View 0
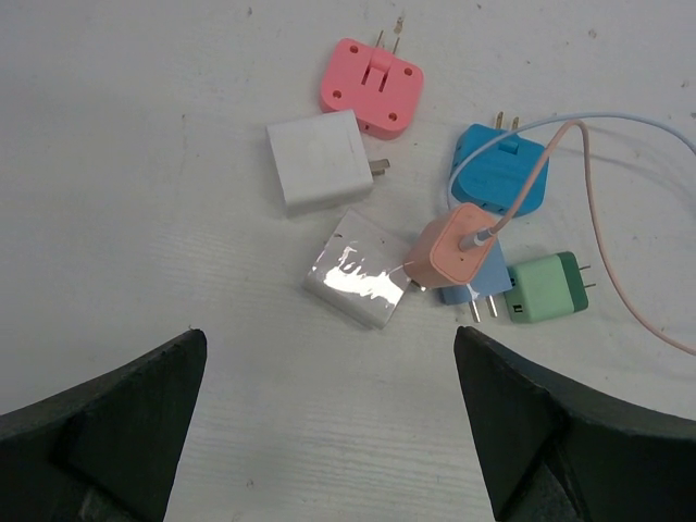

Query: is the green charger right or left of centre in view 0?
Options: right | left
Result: right
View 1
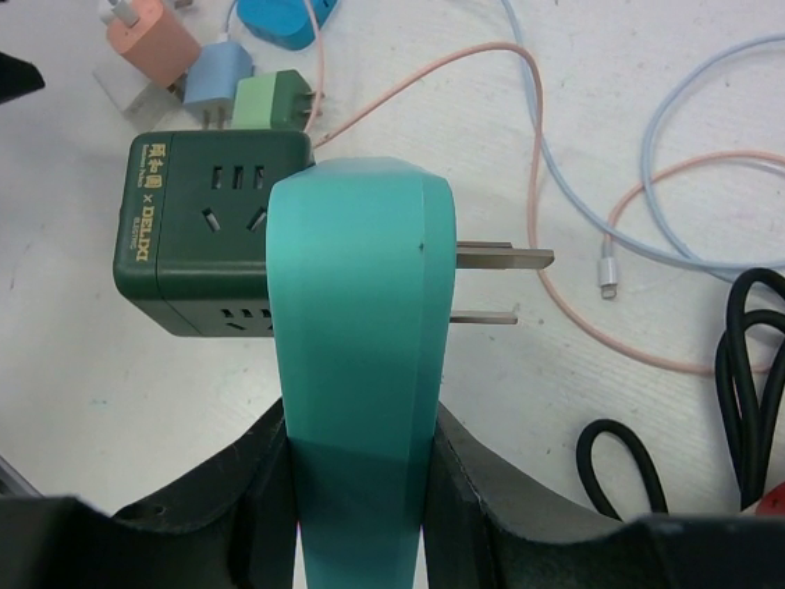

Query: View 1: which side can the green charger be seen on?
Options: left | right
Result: left
